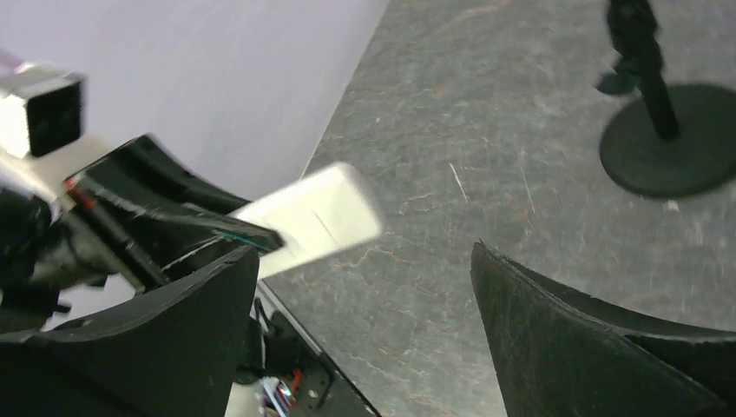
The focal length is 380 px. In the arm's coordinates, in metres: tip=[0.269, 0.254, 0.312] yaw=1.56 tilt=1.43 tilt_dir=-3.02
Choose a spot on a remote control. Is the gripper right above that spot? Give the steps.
Remote control: pixel (318, 217)
Spot straight below the gripper: (586, 340)
Offset right in the picture ~ -0.069 m
Offset up in the picture ~ 0.052 m
Picture right, in the arm's axes = (cos(yaw), sin(yaw)) = (cos(1.56), sin(1.56)) = (0.011, 1.000)
Picture up, in the arm's axes = (-sin(yaw), cos(yaw)) = (-1.000, 0.011)
Move = offset right * picture right + offset up * picture up = -0.069 * (0.011, 1.000) + 0.052 * (-1.000, 0.011) = (-0.053, -0.068) m
New position = tip + move = (0.269, 0.254) + (-0.053, -0.068) = (0.216, 0.186) m
Length of the move = sqrt((-0.053)**2 + (-0.068)**2) = 0.086 m
Lined up (within 0.02 m)? 0.086 >= 0.02, so no
